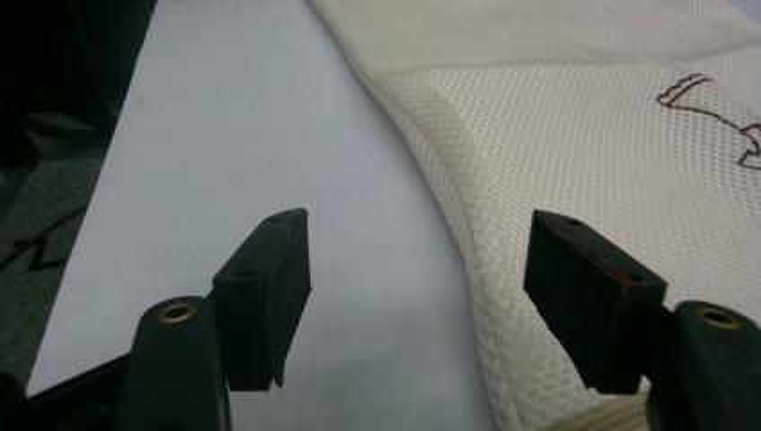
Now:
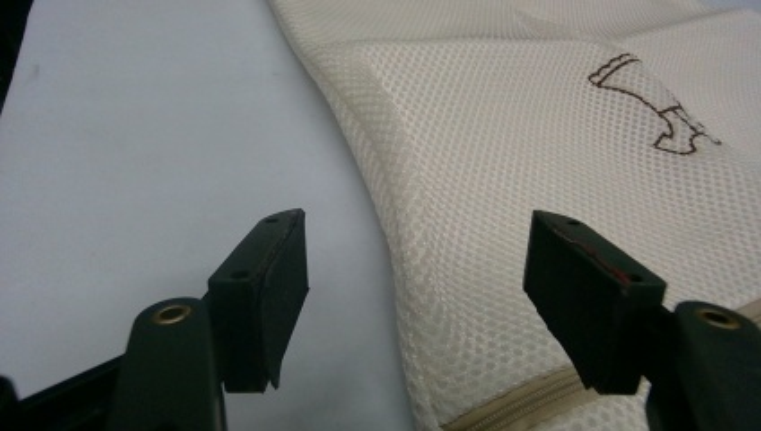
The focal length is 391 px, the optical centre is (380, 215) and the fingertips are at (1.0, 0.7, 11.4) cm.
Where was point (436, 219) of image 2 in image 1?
[509, 230]
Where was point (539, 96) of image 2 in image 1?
[605, 116]
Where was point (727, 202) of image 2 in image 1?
out of view
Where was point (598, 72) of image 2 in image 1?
[667, 93]
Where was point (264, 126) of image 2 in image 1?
[336, 147]
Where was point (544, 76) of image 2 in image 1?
[610, 97]
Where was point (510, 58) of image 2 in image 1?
[574, 80]
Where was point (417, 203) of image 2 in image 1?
[492, 211]
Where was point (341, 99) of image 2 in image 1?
[410, 119]
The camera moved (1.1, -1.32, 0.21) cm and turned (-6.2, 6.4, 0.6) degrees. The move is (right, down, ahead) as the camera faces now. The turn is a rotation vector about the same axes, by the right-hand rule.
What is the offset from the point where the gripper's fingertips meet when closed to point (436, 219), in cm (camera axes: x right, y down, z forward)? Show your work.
Same point in image 1: (509, 230)
Lens distortion: small
With the camera's turn undone = (509, 230) rotated by (6.2, -6.4, -0.6) degrees = (462, 187)
Shift in y = 187 - 219 = -32 px
Pixels from centre = 187 - 215 = -28 px
Depth = (focal length * move down - pixels from centre * move ahead) / shift = (391 * (-1.32) - (-28) * 0.21) / (-32) = (-516.12 - (-5.88)) / (-32) = -510.24 / (-32) = 15.9 cm
Right of the camera = (x - centre x) * depth / focal length = (436 - 380) * 15.9 / 391 = 2.3 cm
Down from the camera = (y - centre y) * depth / focal length = (219 - 215) * 15.9 / 391 = 0.2 cm
From the fingertips = (right, down, depth) - fingertips = (2.3, 0.2, 15.9) - (1.0, 0.7, 11.4) = (1.3, -0.5, 4.5) cm
Between the fingers? no
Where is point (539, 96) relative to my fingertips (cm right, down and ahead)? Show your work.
Same point in image 1: (605, 116)
Lens distortion: small
With the camera's turn undone = (605, 116) rotated by (6.2, -6.4, -0.6) degrees = (555, 74)
Shift in y = 74 - 96 = -22 px
Pixels from centre = 74 - 215 = -141 px
Depth = (focal length * move down - pixels from centre * move ahead) / shift = (391 * (-1.32) - (-141) * 0.21) / (-22) = (-516.12 - (-29.61)) / (-22) = -486.51 / (-22) = 22.1 cm
Right of the camera = (x - centre x) * depth / focal length = (539 - 380) * 22.1 / 391 = 9.0 cm
Down from the camera = (y - centre y) * depth / focal length = (96 - 215) * 22.1 / 391 = -6.7 cm
From the fingertips = (right, down, depth) - fingertips = (9.0, -6.7, 22.1) - (1.0, 0.7, 11.4) = (8.0, -7.4, 10.7) cm
Between the fingers? no
